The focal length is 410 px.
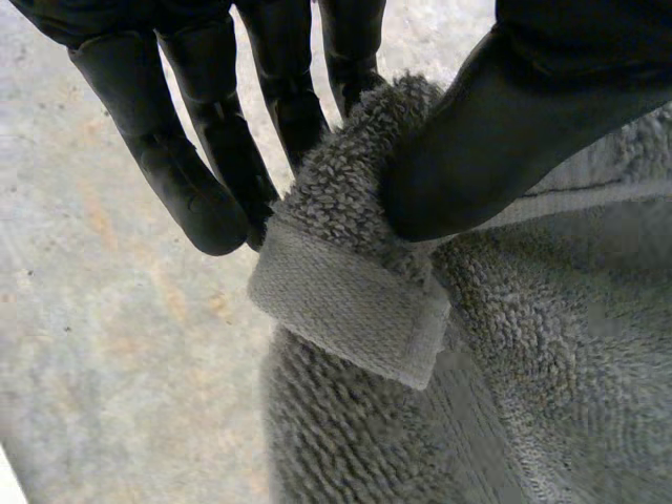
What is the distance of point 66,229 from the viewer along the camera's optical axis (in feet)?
1.897

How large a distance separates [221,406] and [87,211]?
0.342 m

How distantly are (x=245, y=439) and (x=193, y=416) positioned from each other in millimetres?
82

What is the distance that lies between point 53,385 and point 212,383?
0.684 ft

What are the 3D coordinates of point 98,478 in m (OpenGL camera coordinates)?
(-0.324, -0.302, -0.553)

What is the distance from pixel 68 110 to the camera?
0.592 m

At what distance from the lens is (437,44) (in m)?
0.744

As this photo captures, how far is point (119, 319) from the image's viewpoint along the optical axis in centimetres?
58.2

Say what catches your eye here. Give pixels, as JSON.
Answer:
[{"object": "towel", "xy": [442, 420]}]

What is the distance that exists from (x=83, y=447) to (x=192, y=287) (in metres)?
0.256

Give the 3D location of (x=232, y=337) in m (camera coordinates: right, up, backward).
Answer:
(-0.156, -0.123, -0.617)

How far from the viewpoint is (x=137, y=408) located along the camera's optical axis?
1.884 feet

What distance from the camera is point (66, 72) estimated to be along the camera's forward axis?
23.41 inches

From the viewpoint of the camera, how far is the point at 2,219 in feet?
1.839

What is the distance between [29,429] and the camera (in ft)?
1.775
